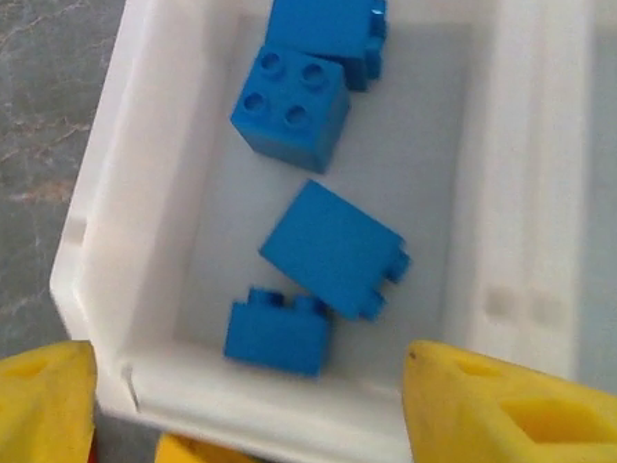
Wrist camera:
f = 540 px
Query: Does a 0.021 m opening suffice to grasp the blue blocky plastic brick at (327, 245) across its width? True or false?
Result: false
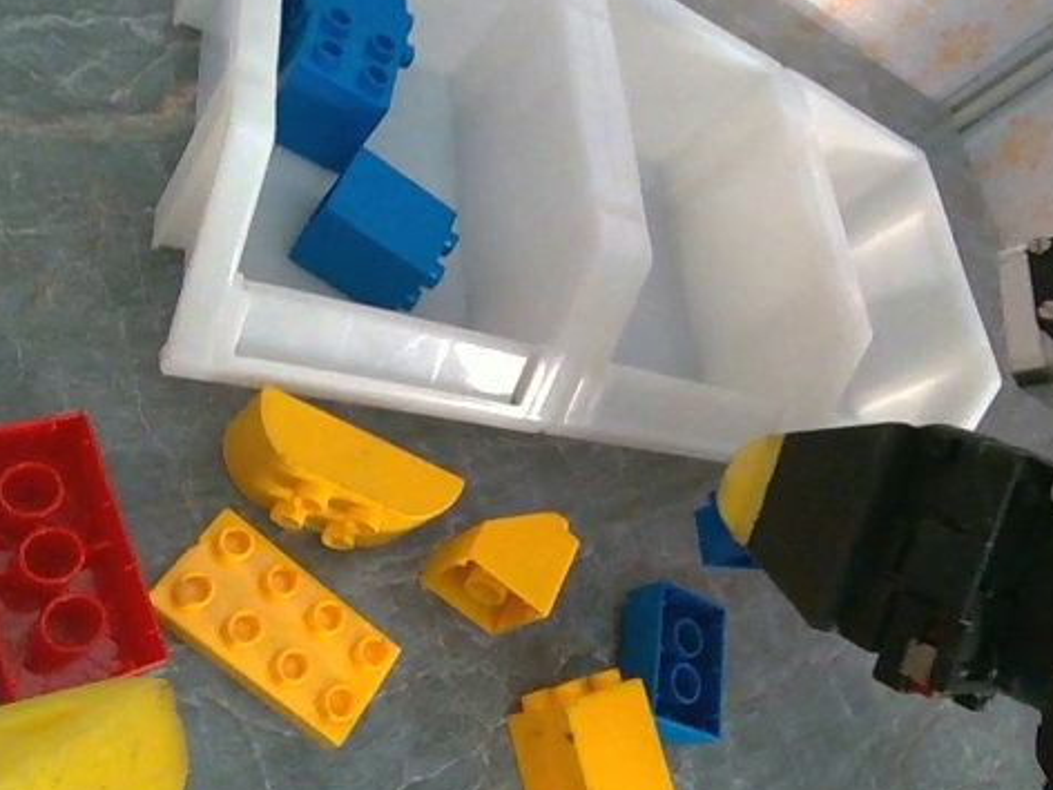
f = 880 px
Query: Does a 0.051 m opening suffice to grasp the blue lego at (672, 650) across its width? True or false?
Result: true
